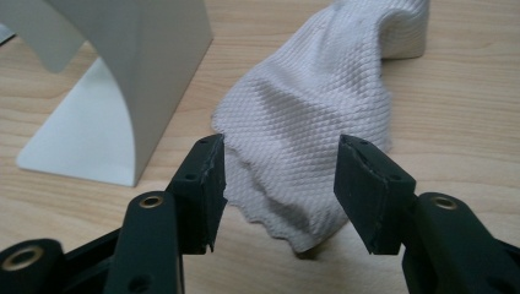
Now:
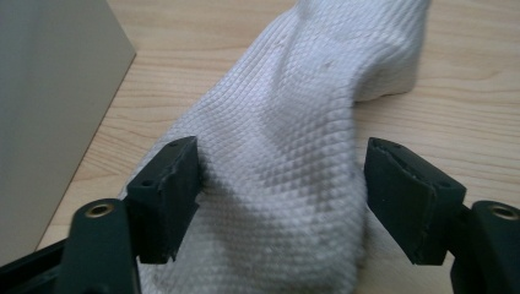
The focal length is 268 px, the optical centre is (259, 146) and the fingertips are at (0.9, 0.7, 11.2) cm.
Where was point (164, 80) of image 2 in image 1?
[235, 53]
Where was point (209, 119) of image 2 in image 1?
[273, 69]
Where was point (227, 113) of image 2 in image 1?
[286, 66]
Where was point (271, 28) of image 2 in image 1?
[314, 18]
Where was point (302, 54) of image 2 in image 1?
[340, 25]
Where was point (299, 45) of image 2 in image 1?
[337, 22]
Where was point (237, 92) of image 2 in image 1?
[291, 56]
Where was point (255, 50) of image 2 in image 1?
[303, 31]
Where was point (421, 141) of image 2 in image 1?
[430, 86]
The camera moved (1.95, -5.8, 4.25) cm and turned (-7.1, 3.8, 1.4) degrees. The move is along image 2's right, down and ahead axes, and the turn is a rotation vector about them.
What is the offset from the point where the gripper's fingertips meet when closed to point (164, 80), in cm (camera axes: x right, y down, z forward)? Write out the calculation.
Match in image 1: (235, 53)
Lens distortion: small
Without the rotation = (235, 53) rotated by (7.1, -3.8, -1.4) degrees = (212, 14)
Disparity in y = 14 − 80 = -66 px
Pixels from centre = 14 − 146 = -132 px
Depth = (focal length × move down − pixels from centre × move ahead) / disparity = (268 × (-5.8) − (-132) × 4.25) / (-66) = (-1554.4 − (-561)) / (-66) = -993.4 / (-66) = 15.1 cm
Right of the camera = (x − centre x) × depth / focal length = (164 − 259) × 15.1 / 268 = -5.4 cm
Down from the camera = (y − centre y) × depth / focal length = (80 − 146) × 15.1 / 268 = -3.7 cm
From the fingertips = (right, down, depth) − fingertips = (-5.4, -3.7, 15.1) − (0.9, 0.7, 11.2) = (-6.3, -4.4, 3.9) cm
Would closing now pinch that exact spot? no
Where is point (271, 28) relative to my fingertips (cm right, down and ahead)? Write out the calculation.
Match in image 1: (314, 18)
Lens distortion: small
Without the rotation = (314, 18) rotated by (7.1, -3.8, -1.4) degrees = (295, -25)
Disparity in y = -25 − 28 = -53 px
Pixels from centre = -25 − 146 = -171 px
Depth = (focal length × move down − pixels from centre × move ahead) / disparity = (268 × (-5.8) − (-171) × 4.25) / (-53) = (-1554.4 − (-726.75)) / (-53) = -827.65 / (-53) = 15.6 cm
Right of the camera = (x − centre x) × depth / focal length = (271 − 259) × 15.6 / 268 = 0.7 cm
Down from the camera = (y − centre y) × depth / focal length = (28 − 146) × 15.6 / 268 = -6.9 cm
From the fingertips = (right, down, depth) − fingertips = (0.7, -6.9, 15.6) − (0.9, 0.7, 11.2) = (-0.2, -7.6, 4.4) cm
Would closing now pinch that exact spot? no
